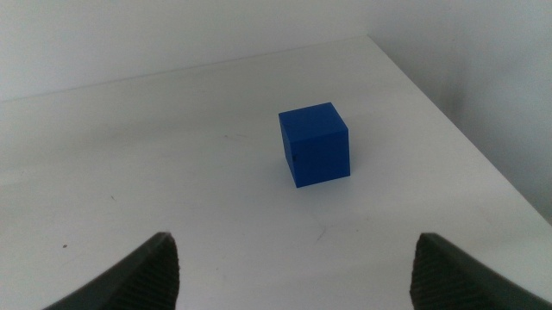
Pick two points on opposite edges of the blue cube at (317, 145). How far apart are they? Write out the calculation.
Physical span ~ 6.9 cm
Opposite edges: (309, 107), (325, 181)
Span in pixels = sqrt((325 - 309)**2 + (181 - 107)**2) = 76 px
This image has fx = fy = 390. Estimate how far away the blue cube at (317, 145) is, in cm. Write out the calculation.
Distance = focal length * physical span / span in pixels = 390 * 6.9 / 76 = 35.4 cm
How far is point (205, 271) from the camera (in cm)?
28.8
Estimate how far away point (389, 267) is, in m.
0.267
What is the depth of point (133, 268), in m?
0.092
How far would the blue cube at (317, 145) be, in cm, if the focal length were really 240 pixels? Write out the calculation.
Distance = focal length * physical span / span in pixels = 240 * 6.9 / 76 = 21.8 cm
